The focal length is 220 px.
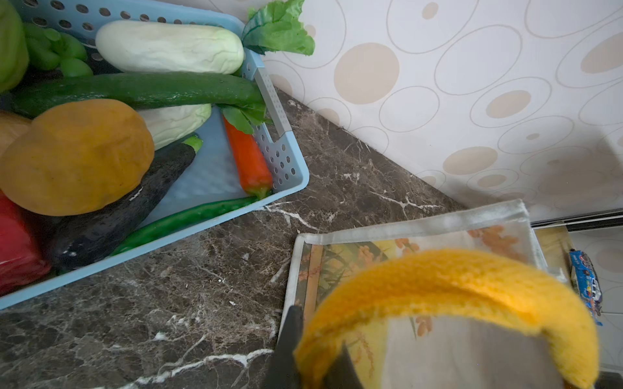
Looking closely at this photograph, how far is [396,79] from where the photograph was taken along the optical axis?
1.185ft

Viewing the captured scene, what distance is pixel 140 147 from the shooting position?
168mm

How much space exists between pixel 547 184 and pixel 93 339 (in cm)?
85.5

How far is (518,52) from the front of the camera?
11.89 inches

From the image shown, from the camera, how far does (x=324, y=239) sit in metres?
0.318

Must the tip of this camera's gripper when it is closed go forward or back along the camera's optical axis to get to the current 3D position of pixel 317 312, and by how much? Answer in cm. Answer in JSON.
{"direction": "back", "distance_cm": 2.1}

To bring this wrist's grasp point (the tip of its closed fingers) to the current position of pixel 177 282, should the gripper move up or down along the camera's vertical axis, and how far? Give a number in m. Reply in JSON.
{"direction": "down", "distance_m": 0.034}

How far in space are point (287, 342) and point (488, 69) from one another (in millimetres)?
440

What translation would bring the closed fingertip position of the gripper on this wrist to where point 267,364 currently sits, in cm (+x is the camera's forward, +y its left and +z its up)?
(15.7, 4.7, -13.2)

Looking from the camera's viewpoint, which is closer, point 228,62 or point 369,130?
point 228,62

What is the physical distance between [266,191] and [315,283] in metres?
0.134

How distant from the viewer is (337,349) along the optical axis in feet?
0.220

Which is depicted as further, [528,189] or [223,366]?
[528,189]

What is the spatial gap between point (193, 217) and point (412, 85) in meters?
0.383

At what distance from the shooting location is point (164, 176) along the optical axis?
0.733ft

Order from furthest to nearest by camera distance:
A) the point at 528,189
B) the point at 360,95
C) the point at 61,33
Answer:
the point at 528,189 > the point at 360,95 > the point at 61,33

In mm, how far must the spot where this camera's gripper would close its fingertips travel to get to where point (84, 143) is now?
171

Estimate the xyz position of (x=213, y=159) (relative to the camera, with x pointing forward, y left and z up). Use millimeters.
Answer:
(275, 120, 42)

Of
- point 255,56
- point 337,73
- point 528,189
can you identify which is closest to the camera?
point 255,56

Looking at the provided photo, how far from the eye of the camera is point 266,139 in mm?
280

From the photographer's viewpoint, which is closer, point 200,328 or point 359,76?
point 200,328

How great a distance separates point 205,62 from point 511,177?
68.3 centimetres

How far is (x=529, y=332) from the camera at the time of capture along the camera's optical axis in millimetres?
61

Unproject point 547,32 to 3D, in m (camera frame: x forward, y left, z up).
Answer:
(0.279, -0.307, 0.195)

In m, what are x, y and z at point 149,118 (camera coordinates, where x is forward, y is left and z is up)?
(0.207, 0.152, 0.068)

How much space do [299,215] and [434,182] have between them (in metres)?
0.446

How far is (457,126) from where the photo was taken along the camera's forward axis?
0.428 meters
